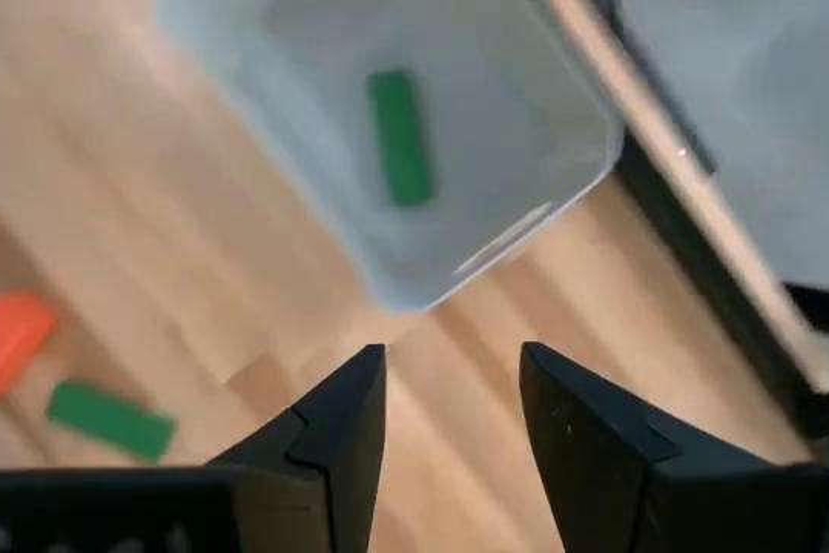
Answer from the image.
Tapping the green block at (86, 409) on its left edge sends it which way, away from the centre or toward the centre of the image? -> Toward the centre.
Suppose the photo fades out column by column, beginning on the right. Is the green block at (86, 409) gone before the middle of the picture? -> No.
